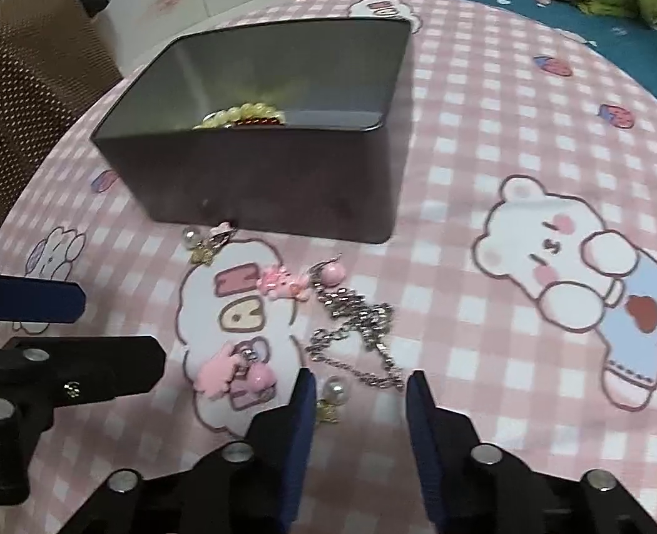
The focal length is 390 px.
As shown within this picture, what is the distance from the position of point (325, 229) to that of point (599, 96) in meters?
0.226

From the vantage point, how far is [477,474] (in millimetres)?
68

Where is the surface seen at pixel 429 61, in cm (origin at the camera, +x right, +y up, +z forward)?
(7.1, 15.1, 24.7)

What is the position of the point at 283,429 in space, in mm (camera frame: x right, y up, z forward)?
(-12, -40, 89)

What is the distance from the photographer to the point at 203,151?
5.77 inches

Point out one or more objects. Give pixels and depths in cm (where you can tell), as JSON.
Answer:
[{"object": "pink charm", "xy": [285, 282], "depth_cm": 17.2}, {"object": "silver chain", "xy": [360, 328]}, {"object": "pink hair clip", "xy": [217, 372], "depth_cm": 15.5}, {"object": "grey metal tin", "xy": [260, 178], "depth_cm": 15.4}, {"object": "pearl earring", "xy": [207, 241], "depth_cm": 19.4}]

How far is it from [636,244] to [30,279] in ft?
0.940

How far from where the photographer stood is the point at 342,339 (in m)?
0.157

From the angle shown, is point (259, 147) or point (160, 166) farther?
point (160, 166)

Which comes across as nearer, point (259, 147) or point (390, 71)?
point (259, 147)

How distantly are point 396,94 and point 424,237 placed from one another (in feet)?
0.227

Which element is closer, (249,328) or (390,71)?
(249,328)

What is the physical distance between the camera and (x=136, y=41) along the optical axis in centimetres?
105.3

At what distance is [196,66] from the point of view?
0.692ft

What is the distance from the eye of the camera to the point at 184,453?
0.142 metres

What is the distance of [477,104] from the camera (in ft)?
0.711

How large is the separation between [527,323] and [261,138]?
0.422 ft

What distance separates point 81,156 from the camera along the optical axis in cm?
26.8
